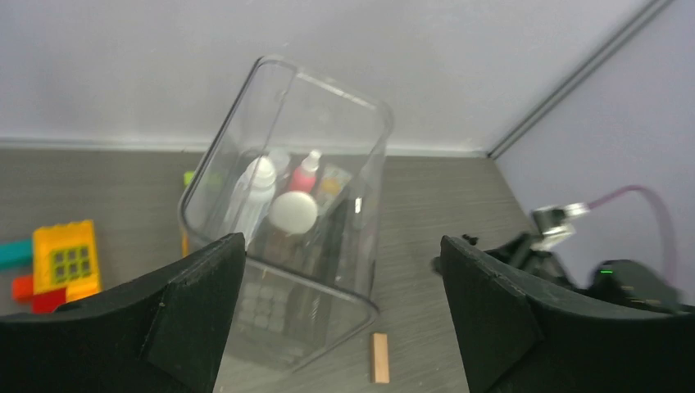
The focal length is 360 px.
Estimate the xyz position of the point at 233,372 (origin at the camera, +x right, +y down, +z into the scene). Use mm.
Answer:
(-160, 244, 494)

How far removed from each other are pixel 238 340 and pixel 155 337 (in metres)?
0.40

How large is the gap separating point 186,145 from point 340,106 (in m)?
0.39

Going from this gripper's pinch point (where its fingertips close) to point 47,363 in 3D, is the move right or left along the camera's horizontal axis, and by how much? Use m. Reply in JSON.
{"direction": "left", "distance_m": 0.044}

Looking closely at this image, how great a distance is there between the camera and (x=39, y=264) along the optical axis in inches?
17.59

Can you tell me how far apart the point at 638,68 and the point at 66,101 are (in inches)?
42.54

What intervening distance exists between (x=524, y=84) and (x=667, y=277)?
1.661 ft

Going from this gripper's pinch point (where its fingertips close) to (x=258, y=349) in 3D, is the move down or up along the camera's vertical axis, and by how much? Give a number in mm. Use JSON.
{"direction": "down", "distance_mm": 181}

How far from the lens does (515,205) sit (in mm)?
962

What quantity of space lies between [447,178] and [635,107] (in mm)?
422

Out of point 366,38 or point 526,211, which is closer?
point 366,38

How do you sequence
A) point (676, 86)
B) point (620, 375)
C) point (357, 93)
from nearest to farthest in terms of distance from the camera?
point (620, 375) → point (357, 93) → point (676, 86)

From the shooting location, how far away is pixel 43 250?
0.46 m

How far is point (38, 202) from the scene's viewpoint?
1.696 ft

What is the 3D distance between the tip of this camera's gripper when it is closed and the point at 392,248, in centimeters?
58.5

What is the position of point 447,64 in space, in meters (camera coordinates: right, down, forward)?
(0.201, -0.271, 0.710)

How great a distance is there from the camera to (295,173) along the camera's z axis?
1.549 ft

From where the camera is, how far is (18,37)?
0.45m

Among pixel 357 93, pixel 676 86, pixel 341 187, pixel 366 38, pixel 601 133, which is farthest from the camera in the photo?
pixel 601 133

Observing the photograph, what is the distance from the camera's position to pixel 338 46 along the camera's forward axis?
60.0cm

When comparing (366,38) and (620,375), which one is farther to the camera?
(366,38)

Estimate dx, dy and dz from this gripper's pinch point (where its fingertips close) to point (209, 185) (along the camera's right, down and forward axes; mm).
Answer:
(-107, -28, 131)

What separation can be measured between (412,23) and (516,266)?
0.43m

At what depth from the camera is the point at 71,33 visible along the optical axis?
0.46 metres

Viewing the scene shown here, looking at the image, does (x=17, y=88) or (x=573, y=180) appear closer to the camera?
(x=17, y=88)

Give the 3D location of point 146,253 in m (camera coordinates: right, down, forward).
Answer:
(-0.307, 0.083, 0.536)

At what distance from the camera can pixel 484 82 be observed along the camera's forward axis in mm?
790
